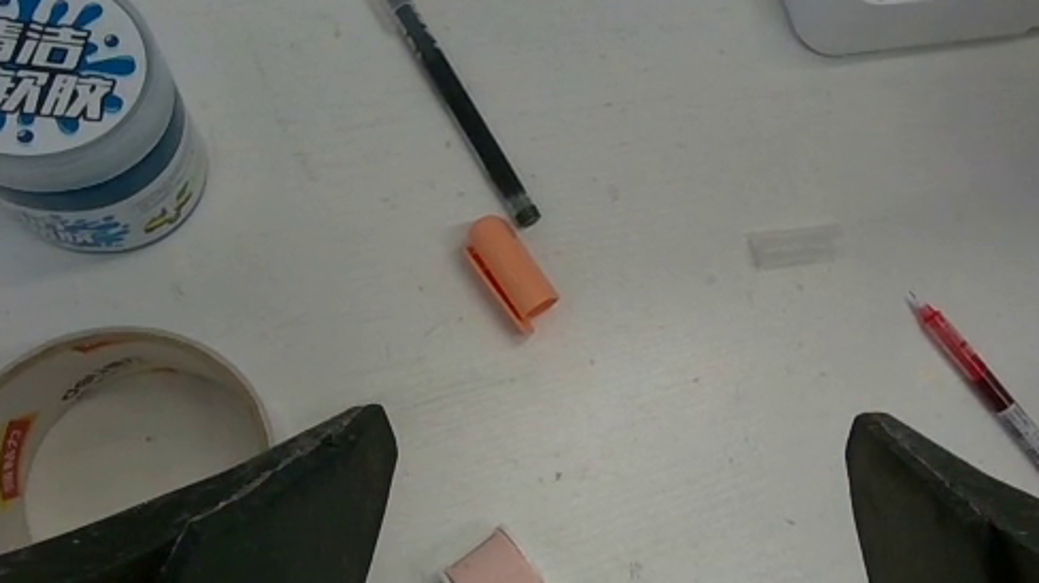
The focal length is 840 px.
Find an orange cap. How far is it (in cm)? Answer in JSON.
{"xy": [499, 254], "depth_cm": 30.8}
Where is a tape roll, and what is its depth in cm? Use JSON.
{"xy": [45, 381], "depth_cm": 24.8}
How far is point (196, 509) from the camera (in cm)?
9.6
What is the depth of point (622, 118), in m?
0.358
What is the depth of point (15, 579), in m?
0.073
